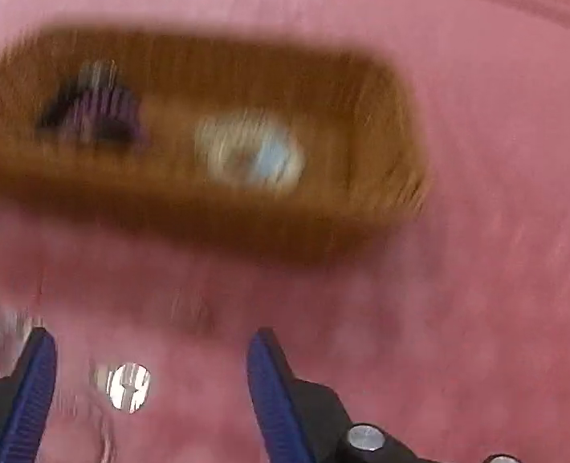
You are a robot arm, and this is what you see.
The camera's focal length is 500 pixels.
Question: How far from the camera would you say the surface at 267,54 is?
Answer: Looks like 0.348m.

Question: The surface at 179,335 and the surface at 383,14: distance?
Answer: Around 0.558m, point to point.

Question: What is the distance between the camera and the surface at 179,335?
Answer: Approximately 0.229m.

Question: Camera-to-surface at 87,330 range?
Answer: Depth: 0.222m.

Question: Could you figure out which of the surface at 383,14 and the surface at 538,171 is farther away?
Answer: The surface at 383,14.

Question: distance from the surface at 538,171 to the surface at 87,330?
Answer: That's roughly 0.363m.

Question: Tell me how far into the scene the surface at 346,264 sits, measured from the camera.
Answer: 0.277m or so.

